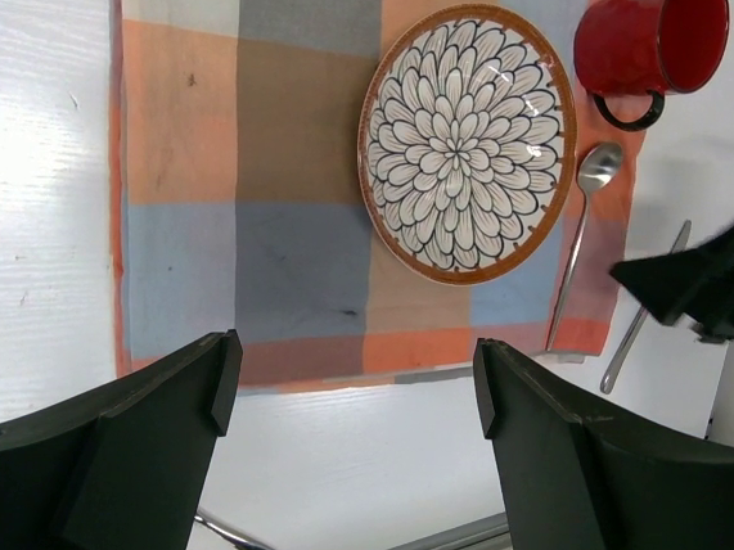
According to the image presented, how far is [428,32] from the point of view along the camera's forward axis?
352mm

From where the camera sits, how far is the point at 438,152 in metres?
0.401

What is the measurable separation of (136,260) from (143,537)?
253mm

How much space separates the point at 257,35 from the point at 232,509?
1.150 ft

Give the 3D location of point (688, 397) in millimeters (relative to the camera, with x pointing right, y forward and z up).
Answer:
(439, 672, -168)

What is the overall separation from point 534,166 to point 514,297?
119 mm

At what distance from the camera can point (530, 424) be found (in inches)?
4.06

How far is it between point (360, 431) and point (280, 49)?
306 millimetres

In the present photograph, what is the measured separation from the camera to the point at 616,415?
0.087m

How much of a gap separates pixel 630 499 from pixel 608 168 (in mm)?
477

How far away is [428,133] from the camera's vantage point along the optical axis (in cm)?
39.4

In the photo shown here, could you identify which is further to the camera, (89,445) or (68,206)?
(68,206)

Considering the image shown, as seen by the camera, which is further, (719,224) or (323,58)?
(719,224)

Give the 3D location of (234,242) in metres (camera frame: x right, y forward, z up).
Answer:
(-0.090, 0.346, 0.022)

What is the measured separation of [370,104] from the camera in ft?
1.135

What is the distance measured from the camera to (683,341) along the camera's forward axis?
635 mm

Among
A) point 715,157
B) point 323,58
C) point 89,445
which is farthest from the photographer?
point 715,157

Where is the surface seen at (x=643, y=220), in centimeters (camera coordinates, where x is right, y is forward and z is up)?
(30.1, 54.5, 5.9)

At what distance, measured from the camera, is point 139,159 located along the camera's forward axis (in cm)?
30.7

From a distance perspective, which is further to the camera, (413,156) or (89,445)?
(413,156)

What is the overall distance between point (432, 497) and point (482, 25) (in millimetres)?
426

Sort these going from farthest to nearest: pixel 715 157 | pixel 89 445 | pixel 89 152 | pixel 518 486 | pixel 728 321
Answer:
pixel 715 157, pixel 728 321, pixel 89 152, pixel 518 486, pixel 89 445

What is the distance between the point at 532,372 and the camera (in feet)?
0.372
